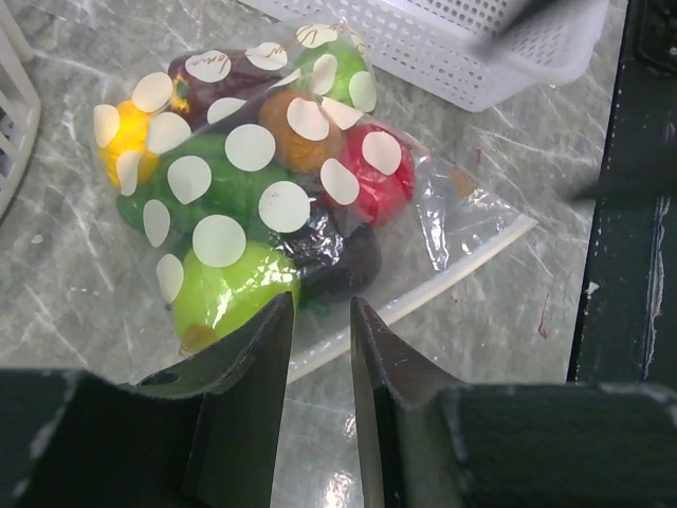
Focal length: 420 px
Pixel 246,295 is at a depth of 23 centimeters.
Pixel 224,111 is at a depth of 25 centimeters.
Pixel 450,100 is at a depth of 39 centimeters.
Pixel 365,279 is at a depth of 28 centimeters.
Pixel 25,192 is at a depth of 30 centimeters.
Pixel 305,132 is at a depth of 26 centimeters.
